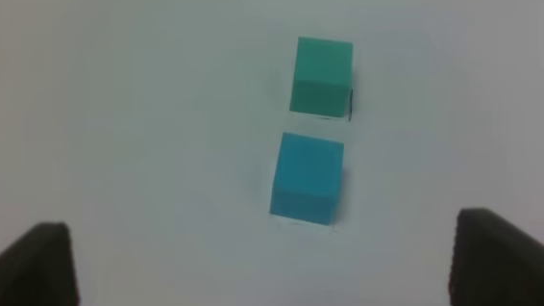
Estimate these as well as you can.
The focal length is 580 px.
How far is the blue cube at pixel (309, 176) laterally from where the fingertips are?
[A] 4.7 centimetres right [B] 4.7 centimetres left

[A]

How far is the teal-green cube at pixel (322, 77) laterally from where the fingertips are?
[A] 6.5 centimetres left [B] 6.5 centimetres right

[B]

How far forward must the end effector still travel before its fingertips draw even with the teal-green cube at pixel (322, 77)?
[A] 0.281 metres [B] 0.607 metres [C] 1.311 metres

[A]

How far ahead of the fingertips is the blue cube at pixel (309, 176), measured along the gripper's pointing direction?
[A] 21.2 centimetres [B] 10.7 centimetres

[A]

